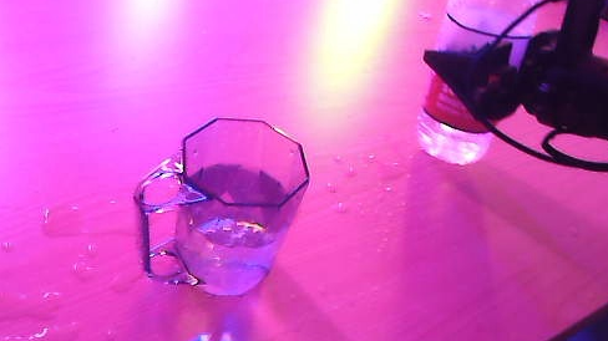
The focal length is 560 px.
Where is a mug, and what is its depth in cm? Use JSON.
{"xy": [234, 186], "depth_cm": 39.0}
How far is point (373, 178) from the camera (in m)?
0.513
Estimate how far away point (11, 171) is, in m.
0.443
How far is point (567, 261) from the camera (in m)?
0.475
